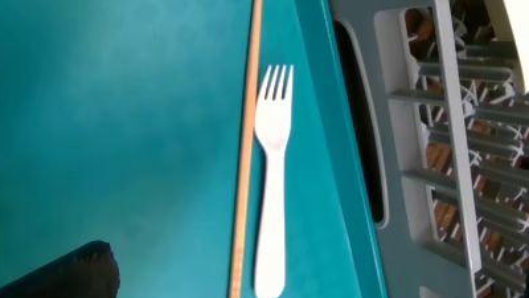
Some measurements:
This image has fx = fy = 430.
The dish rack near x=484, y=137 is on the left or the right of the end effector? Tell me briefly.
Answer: I'd say right.
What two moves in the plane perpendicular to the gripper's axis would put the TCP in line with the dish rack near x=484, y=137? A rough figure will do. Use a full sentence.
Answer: It's 11 centimeters right and 7 centimeters down in the gripper's frame.
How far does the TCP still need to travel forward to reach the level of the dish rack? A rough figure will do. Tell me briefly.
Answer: Roughly 18 centimeters ahead of the tips.
